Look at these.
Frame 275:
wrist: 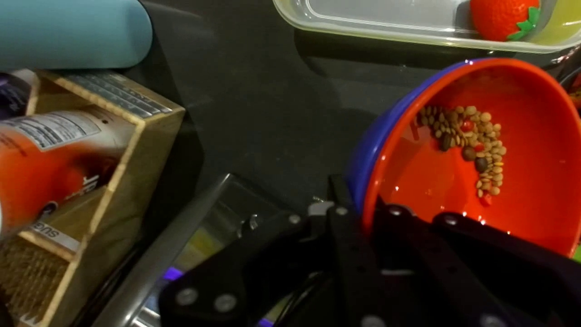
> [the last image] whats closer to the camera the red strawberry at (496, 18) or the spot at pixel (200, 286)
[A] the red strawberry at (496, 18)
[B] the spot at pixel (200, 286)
B
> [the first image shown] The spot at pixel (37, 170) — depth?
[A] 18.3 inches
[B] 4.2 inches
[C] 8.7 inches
C
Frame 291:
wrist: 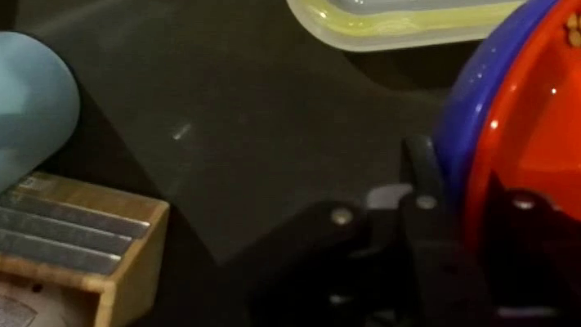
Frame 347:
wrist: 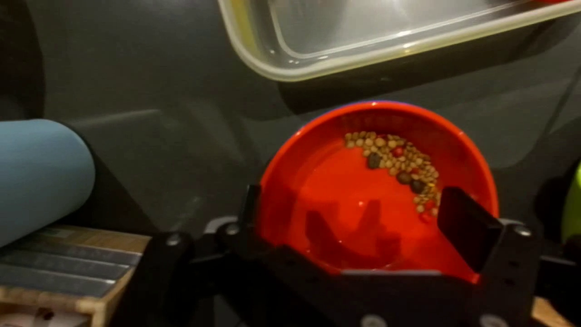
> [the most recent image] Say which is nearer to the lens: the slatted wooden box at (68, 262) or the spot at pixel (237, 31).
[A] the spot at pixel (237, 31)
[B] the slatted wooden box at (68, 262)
A
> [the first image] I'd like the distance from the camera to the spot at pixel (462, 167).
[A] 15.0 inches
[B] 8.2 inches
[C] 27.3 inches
B
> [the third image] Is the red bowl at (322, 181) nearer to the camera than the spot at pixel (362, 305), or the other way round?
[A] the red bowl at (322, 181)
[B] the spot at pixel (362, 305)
B
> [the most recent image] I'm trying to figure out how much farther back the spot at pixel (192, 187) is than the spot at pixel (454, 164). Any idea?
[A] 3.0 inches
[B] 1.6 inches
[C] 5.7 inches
B
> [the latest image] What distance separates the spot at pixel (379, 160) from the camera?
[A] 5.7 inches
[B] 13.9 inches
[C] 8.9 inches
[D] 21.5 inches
C
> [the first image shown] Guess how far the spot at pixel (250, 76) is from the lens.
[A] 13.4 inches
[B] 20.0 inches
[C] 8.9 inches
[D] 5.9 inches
A
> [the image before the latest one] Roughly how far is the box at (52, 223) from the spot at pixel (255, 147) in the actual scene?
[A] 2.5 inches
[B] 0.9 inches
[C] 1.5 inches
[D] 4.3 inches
D
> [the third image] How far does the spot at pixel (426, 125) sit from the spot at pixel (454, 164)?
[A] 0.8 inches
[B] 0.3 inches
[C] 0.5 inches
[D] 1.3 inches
D
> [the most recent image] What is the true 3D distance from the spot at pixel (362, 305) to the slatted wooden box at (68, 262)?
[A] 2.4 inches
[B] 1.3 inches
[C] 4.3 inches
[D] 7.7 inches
D
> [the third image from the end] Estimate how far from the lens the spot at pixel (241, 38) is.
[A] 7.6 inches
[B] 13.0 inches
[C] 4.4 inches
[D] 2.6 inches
B
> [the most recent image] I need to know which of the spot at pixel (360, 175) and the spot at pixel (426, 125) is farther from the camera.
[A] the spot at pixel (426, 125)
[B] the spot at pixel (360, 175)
B
